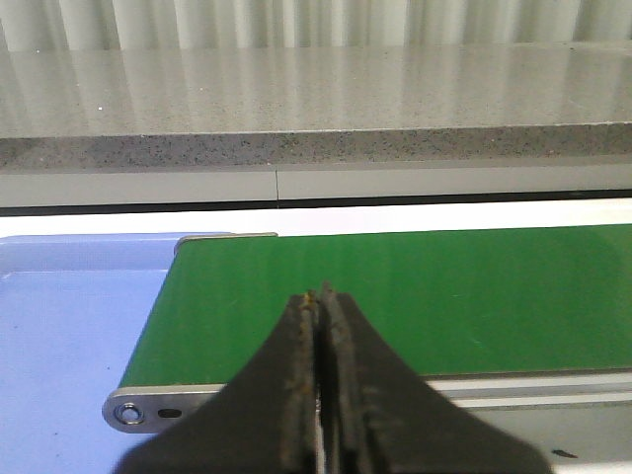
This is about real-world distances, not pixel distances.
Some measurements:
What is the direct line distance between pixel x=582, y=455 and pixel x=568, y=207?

33.6 cm.

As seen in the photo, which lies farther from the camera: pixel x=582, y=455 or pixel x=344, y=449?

Pixel x=582, y=455.

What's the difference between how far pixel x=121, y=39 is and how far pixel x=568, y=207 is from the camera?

47.4 cm.

